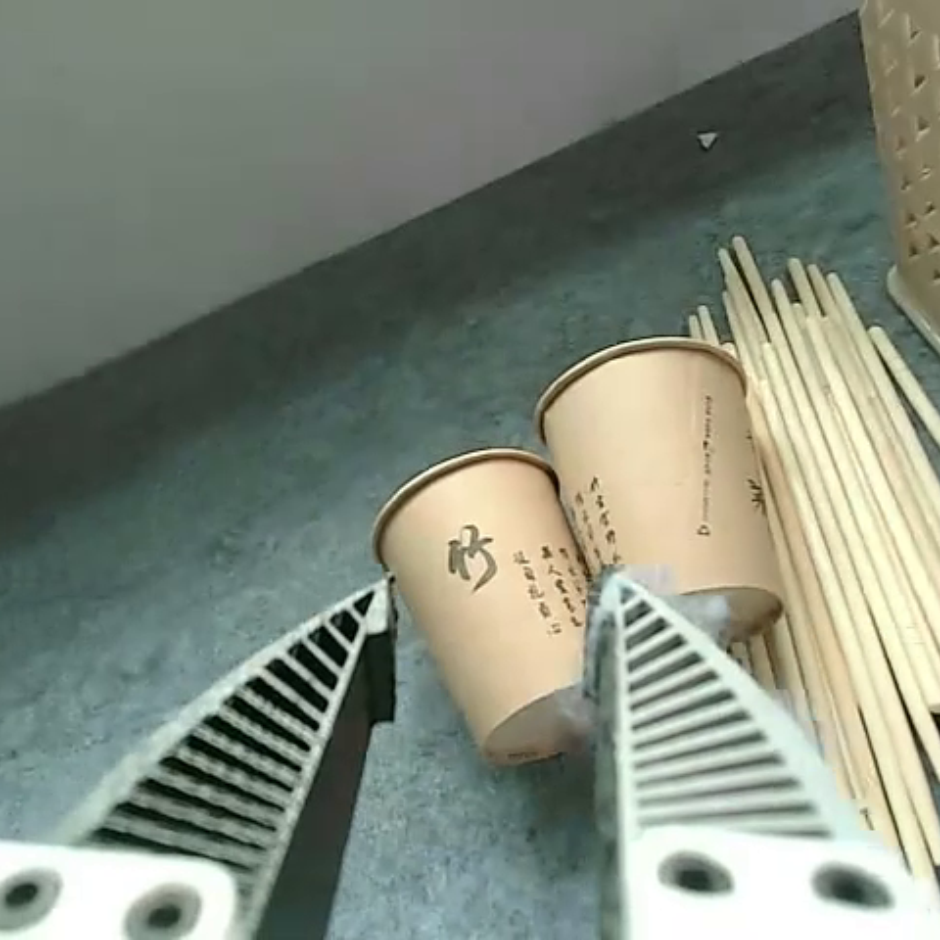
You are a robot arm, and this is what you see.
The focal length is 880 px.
> width of the cup seen at [474, 543]?
I'd estimate 5.3 centimeters.
> What's the z-distance of the cup seen at [474, 543] from the camera?
The camera is 26.9 centimeters from the cup seen at [474, 543].
